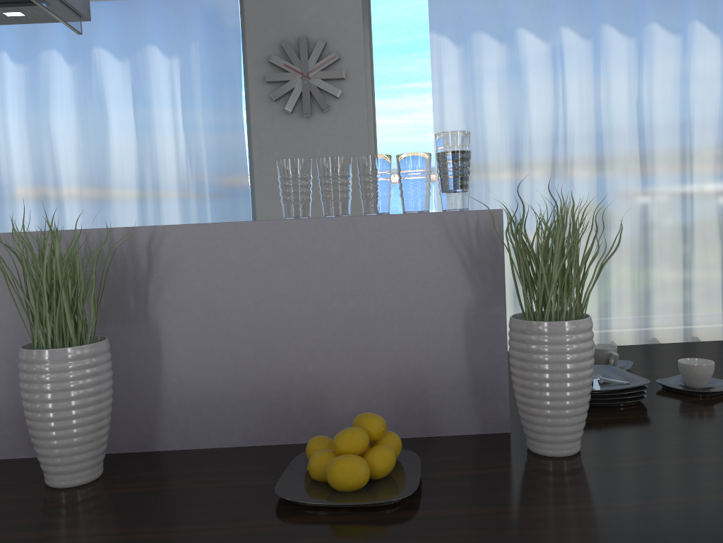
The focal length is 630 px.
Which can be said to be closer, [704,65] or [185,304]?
[185,304]

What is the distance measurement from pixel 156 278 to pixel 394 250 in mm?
469

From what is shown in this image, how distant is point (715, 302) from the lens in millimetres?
4202

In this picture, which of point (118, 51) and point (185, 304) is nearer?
point (185, 304)

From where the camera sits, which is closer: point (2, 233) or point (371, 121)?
point (2, 233)

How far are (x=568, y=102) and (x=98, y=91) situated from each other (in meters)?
3.11

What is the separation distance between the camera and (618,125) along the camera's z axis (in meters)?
4.16

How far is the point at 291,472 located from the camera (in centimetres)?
105

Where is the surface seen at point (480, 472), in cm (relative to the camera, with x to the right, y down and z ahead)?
(20, 34, 106)

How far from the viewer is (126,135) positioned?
4.09 meters

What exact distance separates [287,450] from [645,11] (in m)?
4.10

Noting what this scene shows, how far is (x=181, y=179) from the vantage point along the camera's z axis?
409 centimetres

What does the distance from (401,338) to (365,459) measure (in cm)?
29

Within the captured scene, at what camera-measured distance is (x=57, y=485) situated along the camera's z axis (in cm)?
107

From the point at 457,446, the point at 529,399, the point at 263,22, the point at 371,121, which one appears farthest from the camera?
the point at 371,121

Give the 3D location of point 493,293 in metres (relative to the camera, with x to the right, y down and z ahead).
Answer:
(0.26, 0.04, 1.24)

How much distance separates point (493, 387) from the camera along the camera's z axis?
125 cm

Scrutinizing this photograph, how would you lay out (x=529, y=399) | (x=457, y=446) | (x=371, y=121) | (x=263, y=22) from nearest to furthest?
(x=529, y=399)
(x=457, y=446)
(x=263, y=22)
(x=371, y=121)

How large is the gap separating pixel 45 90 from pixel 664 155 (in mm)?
4113

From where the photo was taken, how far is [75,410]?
1054 millimetres

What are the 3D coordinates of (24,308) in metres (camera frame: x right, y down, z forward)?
(-0.58, 0.06, 1.07)

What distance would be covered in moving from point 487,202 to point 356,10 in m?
1.50

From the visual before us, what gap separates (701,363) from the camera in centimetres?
153
